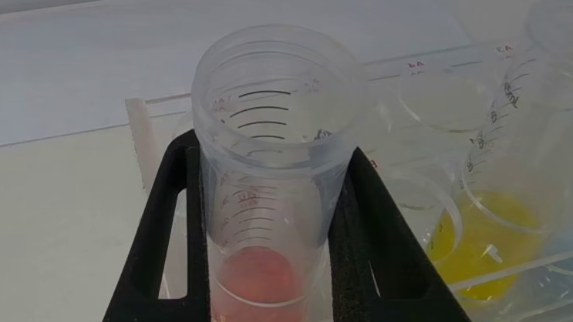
Input: what's the real distance point column 315, row 198 to point column 13, row 160
Output: around 6.9 inches
Input: what's the real distance point column 48, row 113 to point column 1, row 284
Output: around 3.6 inches
Input: what's the real distance point column 68, row 166 to point column 89, row 265
Output: around 2.1 inches
Input: Range to point column 315, row 198?
Output: around 4.0 inches
Input: What depth would a depth sensor at the camera report for point column 68, row 166?
Output: around 8.6 inches
